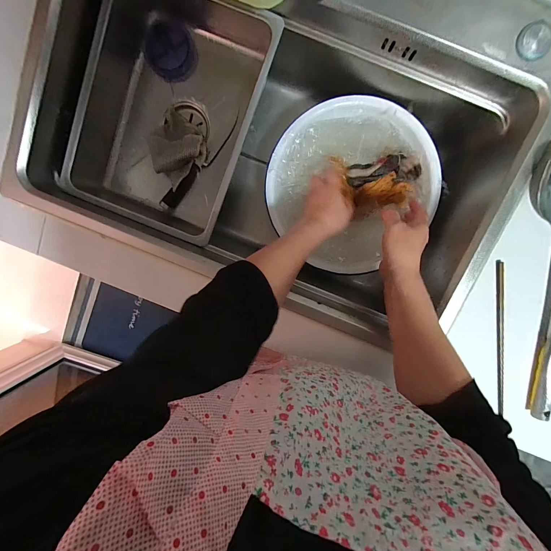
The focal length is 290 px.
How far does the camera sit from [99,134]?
504 millimetres

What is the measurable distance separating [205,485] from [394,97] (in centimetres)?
55.8

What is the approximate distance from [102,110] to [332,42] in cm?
39.7

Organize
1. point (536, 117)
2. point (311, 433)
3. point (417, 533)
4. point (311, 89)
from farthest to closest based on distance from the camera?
point (311, 89)
point (536, 117)
point (311, 433)
point (417, 533)

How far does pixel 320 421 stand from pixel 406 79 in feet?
1.605

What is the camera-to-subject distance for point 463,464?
0.192 m

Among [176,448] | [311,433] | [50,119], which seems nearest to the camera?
[176,448]

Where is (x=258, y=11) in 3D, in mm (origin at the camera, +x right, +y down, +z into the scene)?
(-25, -378, 409)

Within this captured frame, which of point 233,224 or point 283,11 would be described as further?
point 233,224

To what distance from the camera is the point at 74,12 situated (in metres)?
0.428

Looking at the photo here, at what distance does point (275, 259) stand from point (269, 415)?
20.4 centimetres

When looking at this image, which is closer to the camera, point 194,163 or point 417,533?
point 417,533

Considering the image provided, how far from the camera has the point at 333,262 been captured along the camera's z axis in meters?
0.502

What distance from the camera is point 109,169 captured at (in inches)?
21.11

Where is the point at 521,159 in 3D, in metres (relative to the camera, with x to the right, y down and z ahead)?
(0.319, -0.151, 0.370)

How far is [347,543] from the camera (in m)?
0.142

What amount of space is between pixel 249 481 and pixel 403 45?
0.507 metres

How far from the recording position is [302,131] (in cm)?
50.0

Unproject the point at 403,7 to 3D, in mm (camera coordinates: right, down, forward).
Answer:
(155, -324, 345)

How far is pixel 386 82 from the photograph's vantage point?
450 millimetres

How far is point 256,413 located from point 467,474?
0.463ft

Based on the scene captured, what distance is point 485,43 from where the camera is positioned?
0.355m

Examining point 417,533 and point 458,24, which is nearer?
point 417,533
